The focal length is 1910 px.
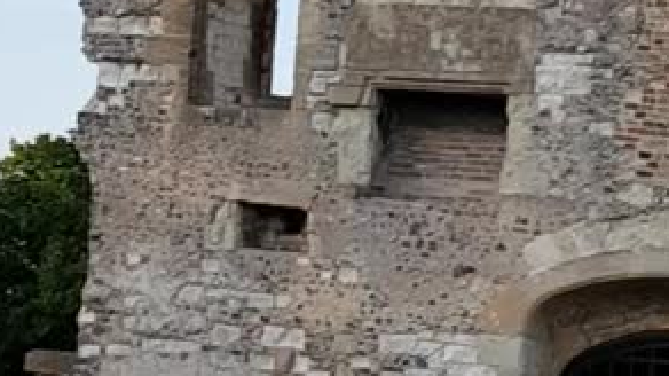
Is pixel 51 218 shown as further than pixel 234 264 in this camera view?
Yes

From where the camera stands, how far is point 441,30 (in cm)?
1385

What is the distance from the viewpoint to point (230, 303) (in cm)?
1416

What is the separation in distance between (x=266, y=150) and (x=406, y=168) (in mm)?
1056

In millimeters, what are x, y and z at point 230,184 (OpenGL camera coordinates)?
(-783, 26, -14372)

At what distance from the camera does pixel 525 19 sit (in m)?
13.6

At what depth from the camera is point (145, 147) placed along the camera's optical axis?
14.7 m

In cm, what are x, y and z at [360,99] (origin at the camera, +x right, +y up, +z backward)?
(19, 65, -1403)

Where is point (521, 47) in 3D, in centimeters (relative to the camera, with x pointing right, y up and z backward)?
(133, 100, -1361)

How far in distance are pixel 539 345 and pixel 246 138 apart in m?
2.70

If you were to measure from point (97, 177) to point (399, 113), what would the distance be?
241 cm

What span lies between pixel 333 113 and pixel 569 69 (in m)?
1.82

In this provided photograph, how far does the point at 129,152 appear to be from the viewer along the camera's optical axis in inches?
579

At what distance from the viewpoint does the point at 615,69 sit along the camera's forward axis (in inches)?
525

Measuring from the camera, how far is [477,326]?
44.2 feet

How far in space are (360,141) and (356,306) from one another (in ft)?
3.98

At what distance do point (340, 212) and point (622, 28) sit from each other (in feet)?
8.01

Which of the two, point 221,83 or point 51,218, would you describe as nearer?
point 221,83

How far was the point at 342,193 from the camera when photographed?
1401 cm

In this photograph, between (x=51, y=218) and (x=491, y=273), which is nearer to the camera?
(x=491, y=273)

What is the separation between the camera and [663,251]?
13.1m
